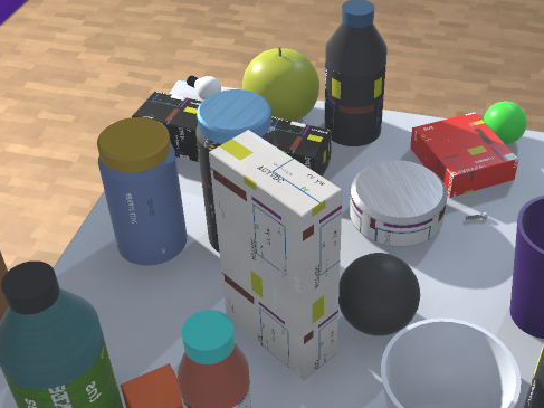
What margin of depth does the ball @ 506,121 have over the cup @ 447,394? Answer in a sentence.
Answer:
The depth of the ball @ 506,121 exceeds that of the cup @ 447,394 by 203 mm.
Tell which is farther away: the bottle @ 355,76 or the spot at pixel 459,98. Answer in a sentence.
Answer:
Comparing the bottle @ 355,76 with the spot at pixel 459,98, the object at greater depth is the spot at pixel 459,98.
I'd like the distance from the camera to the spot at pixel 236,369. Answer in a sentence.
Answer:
The distance from the camera to the spot at pixel 236,369 is 475 mm.
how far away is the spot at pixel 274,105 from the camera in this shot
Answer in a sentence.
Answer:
The distance between the lens and the spot at pixel 274,105 is 782 mm.
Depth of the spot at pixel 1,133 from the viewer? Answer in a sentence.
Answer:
The camera's distance to the spot at pixel 1,133 comes out to 2137 mm.
